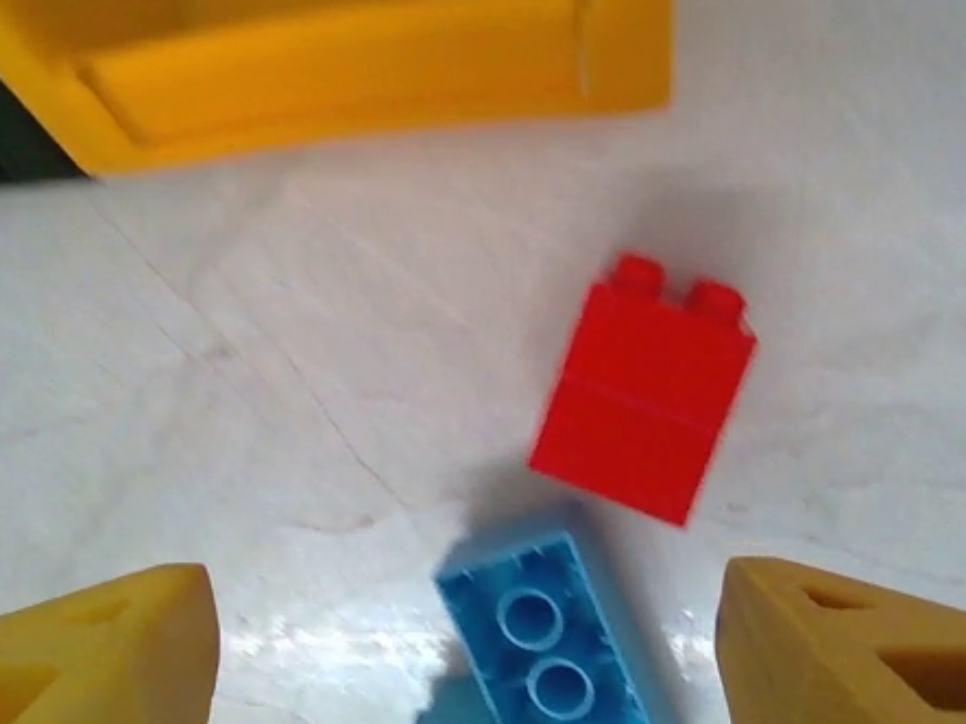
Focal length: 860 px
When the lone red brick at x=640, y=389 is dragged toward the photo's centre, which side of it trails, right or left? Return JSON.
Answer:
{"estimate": "right"}
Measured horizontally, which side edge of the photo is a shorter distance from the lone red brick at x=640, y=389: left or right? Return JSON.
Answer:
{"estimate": "right"}
